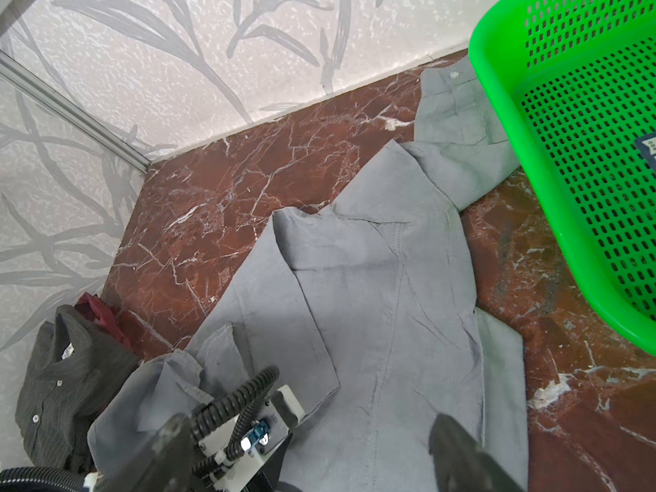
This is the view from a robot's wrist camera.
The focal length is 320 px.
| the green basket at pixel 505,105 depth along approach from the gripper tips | 10.3 in |
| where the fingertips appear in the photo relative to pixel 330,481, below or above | Above |
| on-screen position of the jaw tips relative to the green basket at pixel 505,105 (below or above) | Below |
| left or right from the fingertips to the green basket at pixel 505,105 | Right |
